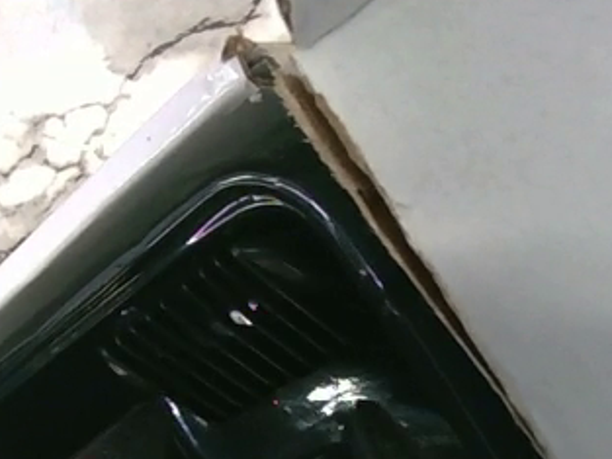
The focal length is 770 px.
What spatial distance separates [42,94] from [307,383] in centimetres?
11.0

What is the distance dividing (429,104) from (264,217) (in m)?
0.032

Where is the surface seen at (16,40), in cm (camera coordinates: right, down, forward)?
(-7.2, -4.7, 19.6)

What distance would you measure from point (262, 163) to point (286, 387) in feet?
0.148

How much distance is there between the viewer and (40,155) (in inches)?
7.88

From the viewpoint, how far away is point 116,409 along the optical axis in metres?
0.137

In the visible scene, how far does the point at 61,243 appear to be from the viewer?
0.371 ft

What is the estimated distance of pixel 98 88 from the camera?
0.186 m

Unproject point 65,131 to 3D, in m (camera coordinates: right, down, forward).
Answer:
(-0.060, -0.024, 0.194)

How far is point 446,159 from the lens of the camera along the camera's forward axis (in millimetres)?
86

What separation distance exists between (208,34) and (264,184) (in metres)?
0.073

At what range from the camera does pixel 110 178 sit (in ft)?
0.349

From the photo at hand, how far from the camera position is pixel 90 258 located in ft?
0.386

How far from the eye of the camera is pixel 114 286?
0.122 meters

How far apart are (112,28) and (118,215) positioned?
0.085m

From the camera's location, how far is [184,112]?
0.098m

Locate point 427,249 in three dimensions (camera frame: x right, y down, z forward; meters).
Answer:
(0.014, 0.002, 0.088)

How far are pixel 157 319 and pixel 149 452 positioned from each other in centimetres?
2.2
